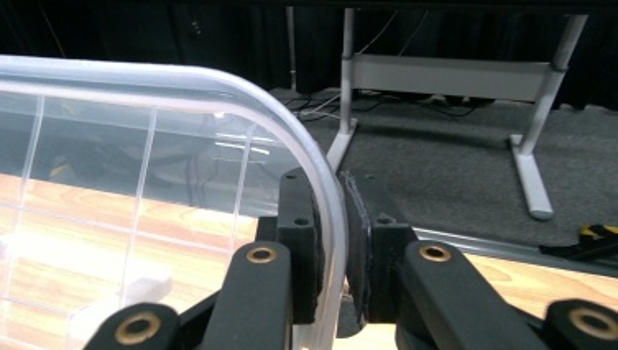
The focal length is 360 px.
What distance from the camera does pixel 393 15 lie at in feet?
5.23

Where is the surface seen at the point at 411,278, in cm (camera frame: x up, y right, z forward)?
(-1.9, 1.9, 6.6)

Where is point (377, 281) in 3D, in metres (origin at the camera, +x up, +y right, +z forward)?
(-0.023, 0.014, 0.076)

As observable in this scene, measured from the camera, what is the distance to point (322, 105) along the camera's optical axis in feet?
6.33

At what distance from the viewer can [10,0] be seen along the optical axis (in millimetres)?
1034

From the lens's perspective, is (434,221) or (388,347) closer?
(388,347)

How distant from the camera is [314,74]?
6.397 feet

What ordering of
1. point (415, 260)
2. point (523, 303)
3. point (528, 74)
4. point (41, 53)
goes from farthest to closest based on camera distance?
point (528, 74), point (41, 53), point (523, 303), point (415, 260)

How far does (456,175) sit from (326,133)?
61.0 cm

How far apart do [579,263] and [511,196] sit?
328mm

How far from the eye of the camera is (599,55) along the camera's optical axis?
162.9 cm

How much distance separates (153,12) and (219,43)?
0.38 meters

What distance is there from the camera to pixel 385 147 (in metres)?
1.65

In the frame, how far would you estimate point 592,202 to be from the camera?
1.33 m

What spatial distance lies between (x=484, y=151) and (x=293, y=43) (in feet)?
3.50

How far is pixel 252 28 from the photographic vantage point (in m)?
1.82

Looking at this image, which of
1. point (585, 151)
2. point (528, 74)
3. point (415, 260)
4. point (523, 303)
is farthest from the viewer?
point (585, 151)

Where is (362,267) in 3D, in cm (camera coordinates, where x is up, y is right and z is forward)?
(-2.0, 1.1, 7.7)

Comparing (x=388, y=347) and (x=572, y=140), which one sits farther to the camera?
(x=572, y=140)

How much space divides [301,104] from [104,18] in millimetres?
1012

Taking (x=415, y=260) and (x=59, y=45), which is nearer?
(x=415, y=260)

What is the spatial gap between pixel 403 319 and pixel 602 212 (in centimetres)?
158.7

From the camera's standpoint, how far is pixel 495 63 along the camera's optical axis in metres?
1.36
